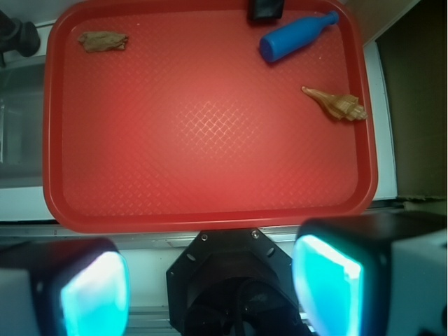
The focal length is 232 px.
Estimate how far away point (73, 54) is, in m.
0.30
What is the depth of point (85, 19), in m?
0.31
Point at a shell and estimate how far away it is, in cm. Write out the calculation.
Pixel: (337, 104)
Opposite edges: (331, 116), (335, 95)
Size in pixels = √((335 - 331)² + (116 - 95)²) = 21 px
Real size ≈ 2.9 cm
Distance from the camera = focal length · real size / size in pixels = 232 · 2.9 / 21 = 32.0 cm
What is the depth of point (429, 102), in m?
0.25
